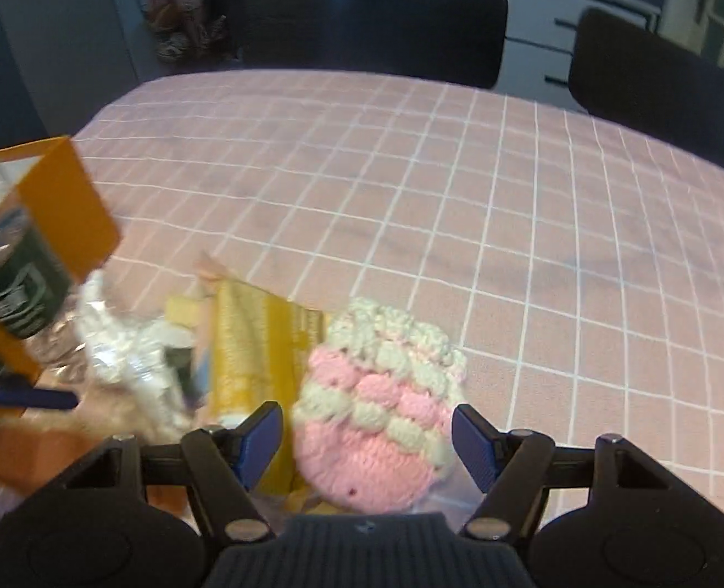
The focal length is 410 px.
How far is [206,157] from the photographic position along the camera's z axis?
0.414 m

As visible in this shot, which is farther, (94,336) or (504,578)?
(94,336)

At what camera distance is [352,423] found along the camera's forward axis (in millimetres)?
174

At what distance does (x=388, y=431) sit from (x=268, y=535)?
12.8 cm

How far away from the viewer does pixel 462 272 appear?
29.3cm

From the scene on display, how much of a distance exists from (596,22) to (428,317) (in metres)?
0.528

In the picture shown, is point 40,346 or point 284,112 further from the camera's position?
point 284,112

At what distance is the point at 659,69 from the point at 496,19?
24.5 centimetres

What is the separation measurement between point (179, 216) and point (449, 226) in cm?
24.2

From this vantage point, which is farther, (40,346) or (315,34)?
(315,34)

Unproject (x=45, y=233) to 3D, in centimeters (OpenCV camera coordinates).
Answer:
(-24.3, -5.0, 24.6)

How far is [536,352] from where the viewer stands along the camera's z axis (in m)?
0.249

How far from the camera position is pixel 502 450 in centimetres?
9.5

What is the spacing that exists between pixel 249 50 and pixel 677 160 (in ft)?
2.160

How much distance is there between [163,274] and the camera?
308mm

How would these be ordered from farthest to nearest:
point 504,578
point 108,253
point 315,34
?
point 315,34 → point 108,253 → point 504,578

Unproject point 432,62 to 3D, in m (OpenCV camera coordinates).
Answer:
(0.097, -0.331, 0.515)

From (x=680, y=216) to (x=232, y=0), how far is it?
10.448 ft

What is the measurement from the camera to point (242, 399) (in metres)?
0.177

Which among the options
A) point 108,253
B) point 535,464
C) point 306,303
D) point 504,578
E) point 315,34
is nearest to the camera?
point 504,578

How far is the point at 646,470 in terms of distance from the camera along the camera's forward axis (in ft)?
0.222

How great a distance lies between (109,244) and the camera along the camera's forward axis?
0.326 metres

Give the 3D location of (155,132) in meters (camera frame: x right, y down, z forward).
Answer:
(-0.274, -0.217, 0.469)
